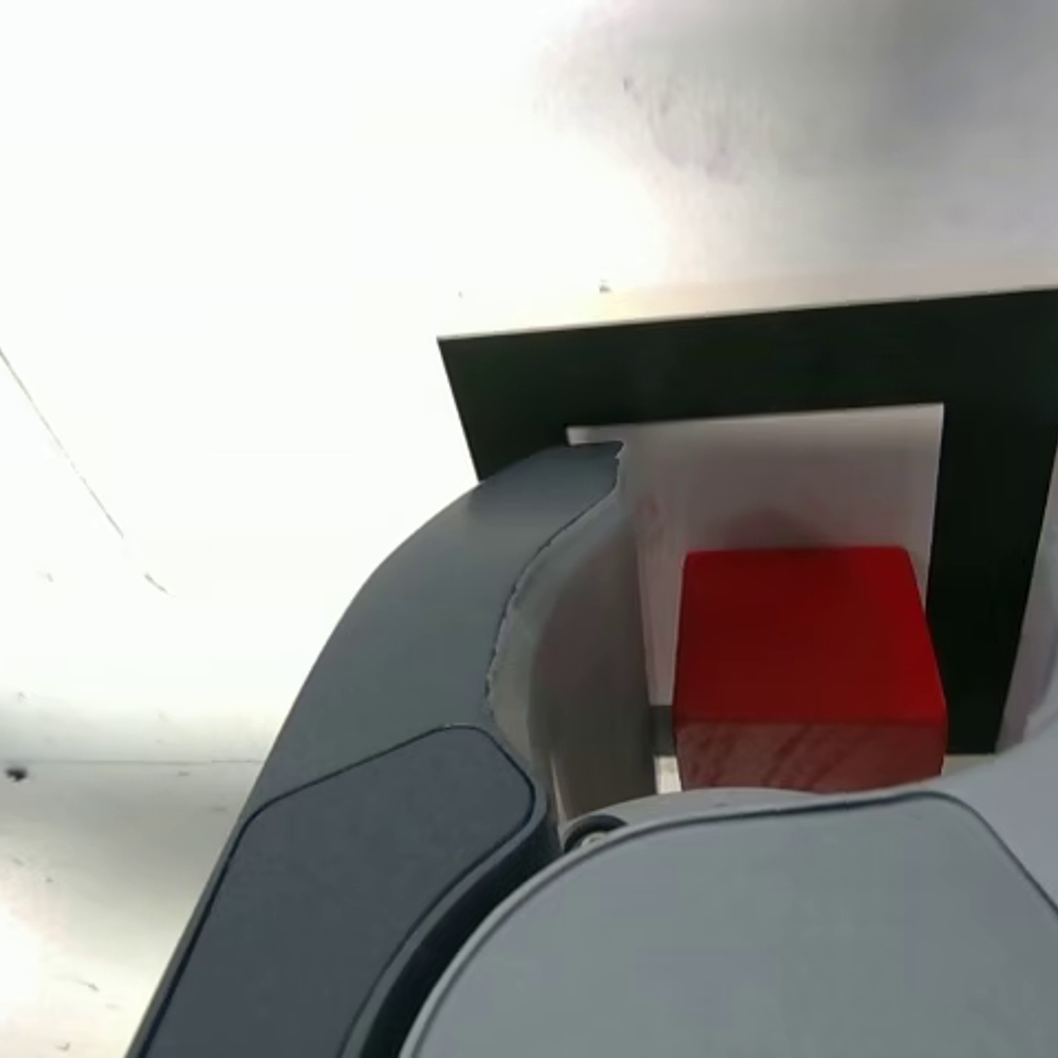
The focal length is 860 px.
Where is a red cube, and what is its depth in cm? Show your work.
Position in the image: (807, 688)
Edges: (678, 674), (936, 667)
Apparent size = sqrt((936 - 678)**2 + (674 - 667)**2) = 258 px
Real size ~ 3.8 cm
Distance = focal length * real size / apparent size = 860 * 3.8 / 258 = 12.7 cm
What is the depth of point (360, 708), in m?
0.08
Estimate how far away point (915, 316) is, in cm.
12.7
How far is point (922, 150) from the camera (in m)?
0.11
